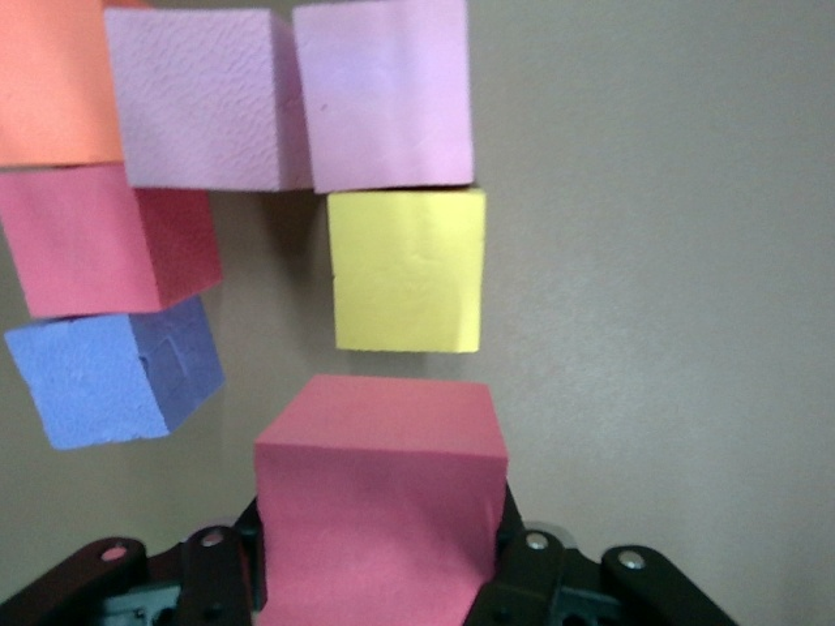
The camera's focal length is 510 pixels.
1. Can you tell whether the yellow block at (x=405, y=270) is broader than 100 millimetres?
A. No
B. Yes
A. No
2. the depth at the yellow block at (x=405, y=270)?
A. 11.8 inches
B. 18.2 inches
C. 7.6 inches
C. 7.6 inches
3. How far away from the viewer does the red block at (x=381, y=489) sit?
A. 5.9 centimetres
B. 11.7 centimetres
B. 11.7 centimetres
